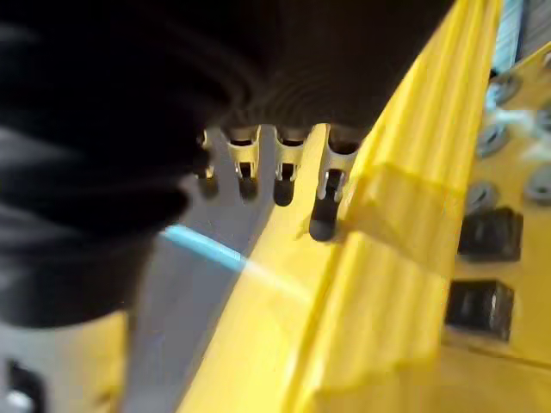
Please tell me the depth of point (286, 372) as seen from the camera.
=> 103 mm.
Please tell me the depth of point (420, 179) as seen from the camera.
=> 122 mm.
Please tell me the depth of point (331, 294) as seen from the camera.
=> 105 mm.
Please tell me the depth of point (303, 290) as seen from the camera.
=> 119 mm.
Please tell me the depth of point (197, 162) as seen from the camera.
=> 64 mm.
Please tell me the depth of point (455, 170) as seen from the camera.
=> 137 mm.
i need the depth for point (66, 297)
=> 66 mm.
